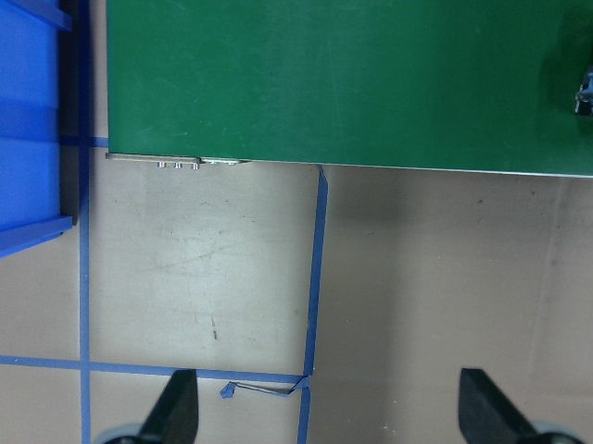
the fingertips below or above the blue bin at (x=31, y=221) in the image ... Below
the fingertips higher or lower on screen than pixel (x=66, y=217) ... Lower
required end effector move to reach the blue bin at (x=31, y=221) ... Left 9.9 in / up 1.3 in / forward 8.9 in
